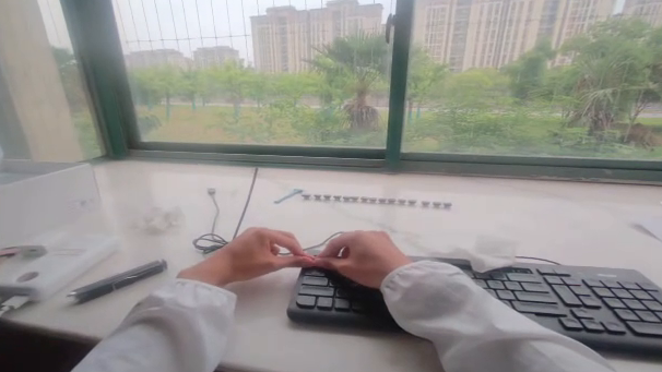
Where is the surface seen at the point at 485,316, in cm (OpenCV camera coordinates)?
(12.5, 14.0, 29.1)

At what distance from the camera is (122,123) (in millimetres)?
1121

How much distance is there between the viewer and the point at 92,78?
1.03m

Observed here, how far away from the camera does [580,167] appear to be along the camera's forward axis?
90.5 centimetres

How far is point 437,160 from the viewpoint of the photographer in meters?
0.93

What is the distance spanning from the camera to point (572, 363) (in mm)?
263

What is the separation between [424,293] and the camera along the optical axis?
331 mm

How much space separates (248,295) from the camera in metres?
0.44

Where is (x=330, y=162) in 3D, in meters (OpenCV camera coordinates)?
(-0.005, -0.104, 1.086)

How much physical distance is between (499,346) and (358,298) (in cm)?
15.3

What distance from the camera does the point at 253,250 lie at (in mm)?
420

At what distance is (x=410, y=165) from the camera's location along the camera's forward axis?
3.121 ft

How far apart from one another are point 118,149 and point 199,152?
0.985ft

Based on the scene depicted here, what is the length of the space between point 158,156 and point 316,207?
2.608 ft

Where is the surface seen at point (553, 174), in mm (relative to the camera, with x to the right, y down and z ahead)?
(593, -43, 924)

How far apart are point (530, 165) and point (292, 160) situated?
2.298 feet

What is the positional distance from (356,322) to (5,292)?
1.392 ft

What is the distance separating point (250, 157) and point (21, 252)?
28.10 inches
